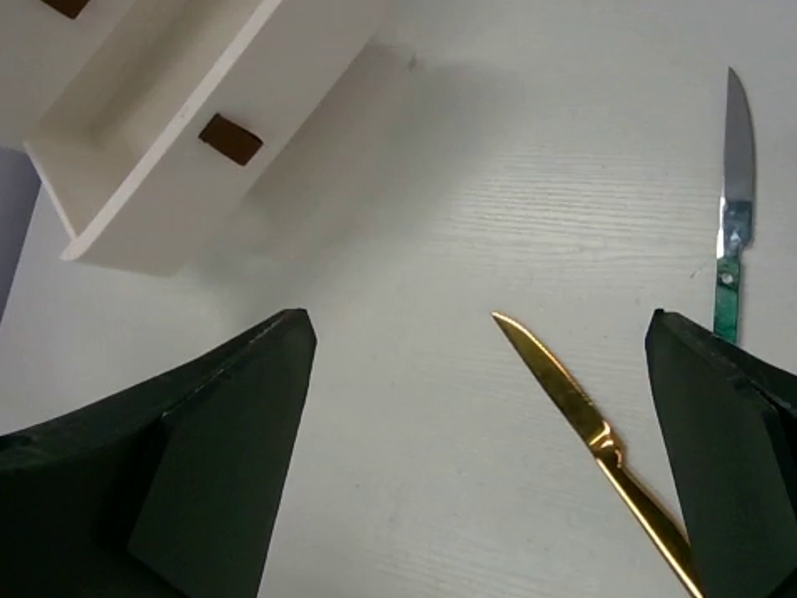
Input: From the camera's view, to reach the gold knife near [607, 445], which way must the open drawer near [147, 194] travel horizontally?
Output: Right.
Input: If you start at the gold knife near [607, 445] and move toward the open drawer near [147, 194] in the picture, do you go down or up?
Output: Up.
